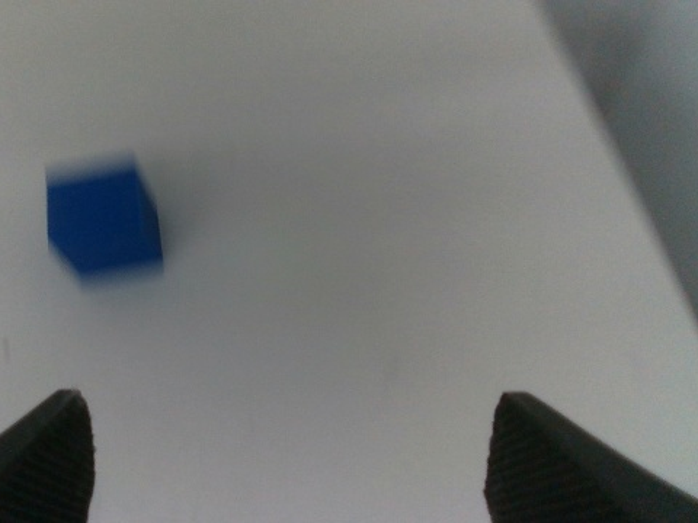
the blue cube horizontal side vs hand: left
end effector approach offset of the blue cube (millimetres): 232
